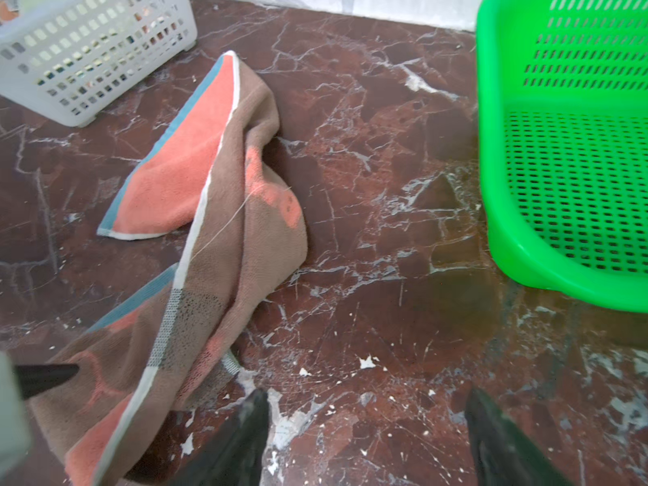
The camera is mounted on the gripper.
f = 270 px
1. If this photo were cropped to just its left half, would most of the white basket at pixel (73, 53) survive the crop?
yes
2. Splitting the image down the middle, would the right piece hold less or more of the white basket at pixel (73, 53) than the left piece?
less
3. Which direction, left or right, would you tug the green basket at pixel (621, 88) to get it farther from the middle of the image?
right
